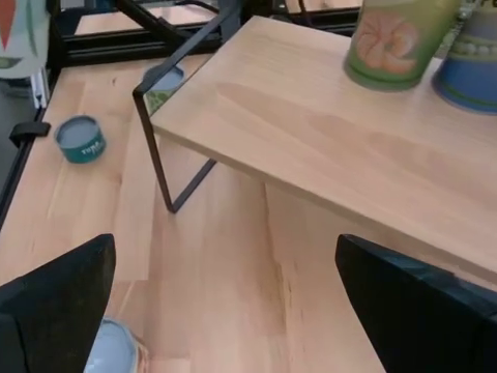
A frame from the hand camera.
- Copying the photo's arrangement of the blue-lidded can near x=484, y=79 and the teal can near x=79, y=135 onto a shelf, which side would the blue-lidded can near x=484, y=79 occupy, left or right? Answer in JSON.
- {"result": "right"}
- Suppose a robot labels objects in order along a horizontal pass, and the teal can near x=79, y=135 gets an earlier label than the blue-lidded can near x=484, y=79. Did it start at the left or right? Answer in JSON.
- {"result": "left"}
